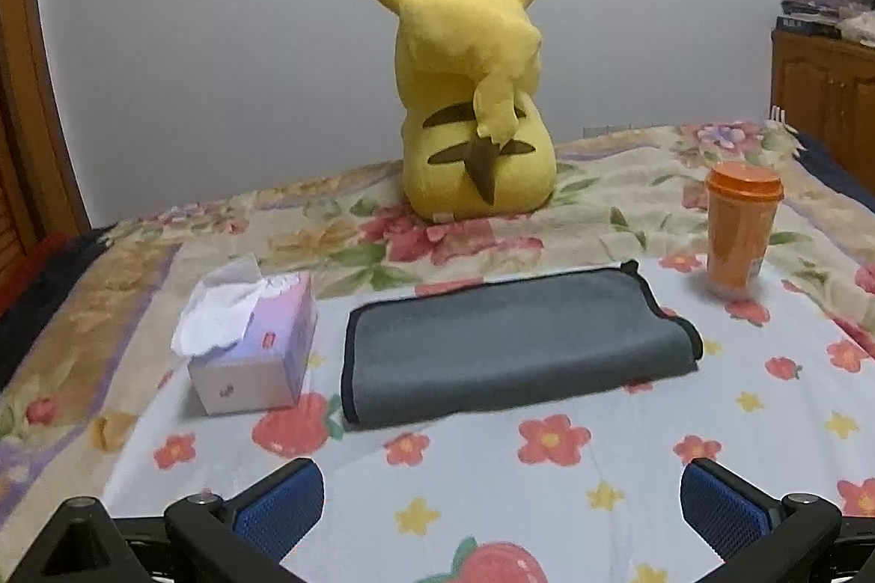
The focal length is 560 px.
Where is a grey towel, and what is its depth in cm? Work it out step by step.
Location: (544, 338)
Opposite edges: (343, 370), (679, 318)
Apparent size = √((679 - 343)² + (370 - 318)²) = 340 px
Physical size ≈ 29.4 cm
Depth = focal length × physical size / apparent size = 560 × 29.4 / 340 = 48.4 cm
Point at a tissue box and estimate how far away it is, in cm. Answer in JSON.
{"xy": [257, 372], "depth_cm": 42.2}
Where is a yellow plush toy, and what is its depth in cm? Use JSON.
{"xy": [473, 132], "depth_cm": 73.4}
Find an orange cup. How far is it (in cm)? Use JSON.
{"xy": [744, 193], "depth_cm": 48.2}
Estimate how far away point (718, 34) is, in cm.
165.0
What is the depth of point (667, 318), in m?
0.50
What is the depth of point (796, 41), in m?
1.55
